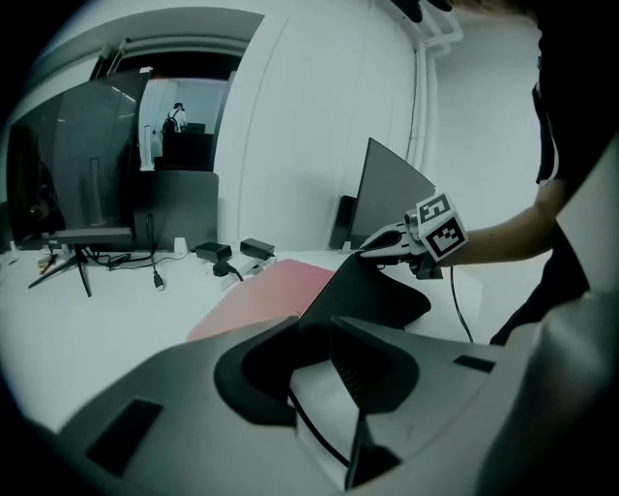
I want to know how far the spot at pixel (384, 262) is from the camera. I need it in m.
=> 0.265 metres
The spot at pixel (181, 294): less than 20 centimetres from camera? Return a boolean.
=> false
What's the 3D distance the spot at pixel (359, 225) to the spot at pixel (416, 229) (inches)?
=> 12.3 inches
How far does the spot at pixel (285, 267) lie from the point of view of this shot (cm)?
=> 42.0 centimetres
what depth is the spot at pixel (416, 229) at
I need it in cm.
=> 21.9 centimetres
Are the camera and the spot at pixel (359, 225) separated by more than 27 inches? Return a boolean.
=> false
